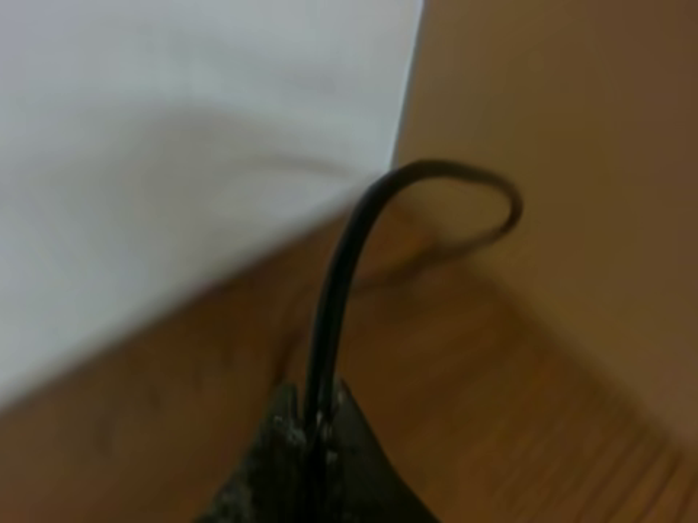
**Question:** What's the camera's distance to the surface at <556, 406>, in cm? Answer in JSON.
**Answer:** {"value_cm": 30.8}

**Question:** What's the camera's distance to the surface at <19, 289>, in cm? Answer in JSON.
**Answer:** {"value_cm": 22.4}

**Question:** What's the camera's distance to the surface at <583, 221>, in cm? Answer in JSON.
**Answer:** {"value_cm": 27.1}

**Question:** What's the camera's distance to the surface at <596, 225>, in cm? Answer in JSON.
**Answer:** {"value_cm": 26.6}

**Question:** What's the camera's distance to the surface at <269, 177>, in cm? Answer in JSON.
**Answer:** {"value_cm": 30.2}

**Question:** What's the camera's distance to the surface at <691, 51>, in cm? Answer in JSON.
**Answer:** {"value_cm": 19.6}

